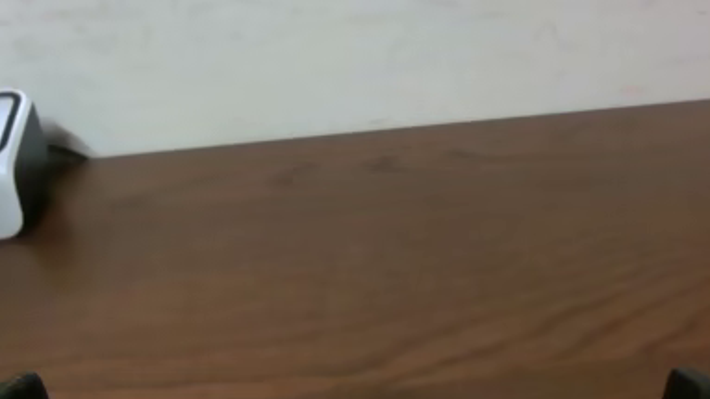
The camera sees the spot at pixel (x=262, y=158) at a depth of 570 millimetres.
In this image, the depth of the spot at pixel (x=623, y=212) is roughly 454 millimetres.
The estimated distance from the spot at pixel (x=273, y=134) to the spot at pixel (x=262, y=158) is 42 millimetres.
The front-to-back separation from the spot at pixel (x=575, y=394) back to the spot at pixel (x=379, y=238) is 136 millimetres.
From the viewpoint of this photo, the spot at pixel (x=149, y=386) is 326 millimetres away.
The estimated depth of the spot at pixel (x=26, y=134) from the camera is 486 millimetres.
